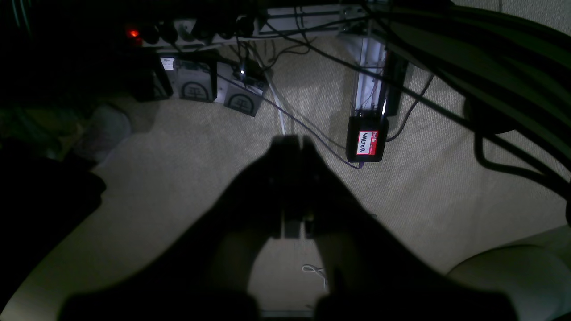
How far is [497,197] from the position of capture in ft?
1.718

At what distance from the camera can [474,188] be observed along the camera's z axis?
51.5 cm

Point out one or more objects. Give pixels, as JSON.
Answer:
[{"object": "red name tag", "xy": [368, 143]}, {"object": "carpet", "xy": [192, 152]}]
